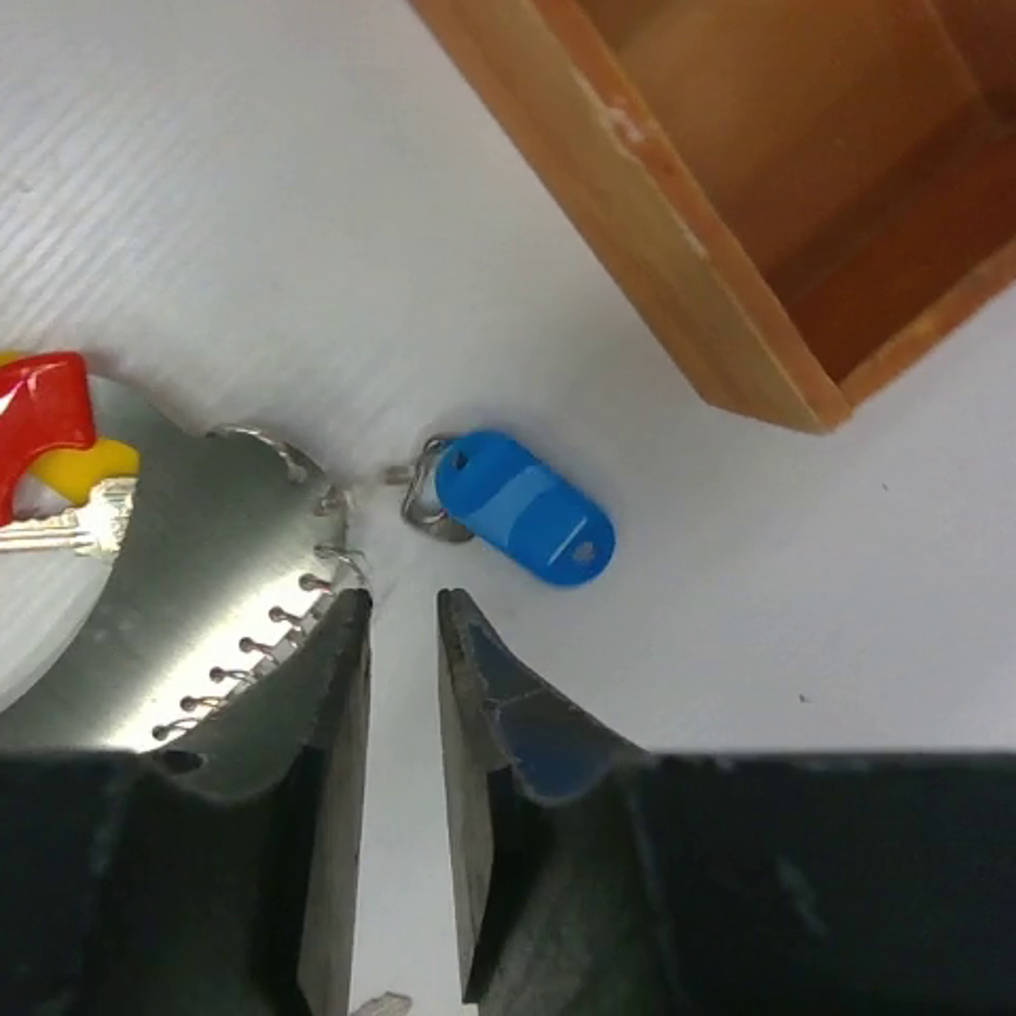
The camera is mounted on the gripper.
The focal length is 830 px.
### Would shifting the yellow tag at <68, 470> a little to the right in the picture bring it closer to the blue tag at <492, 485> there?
yes

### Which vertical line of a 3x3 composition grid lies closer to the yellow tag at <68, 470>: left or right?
left

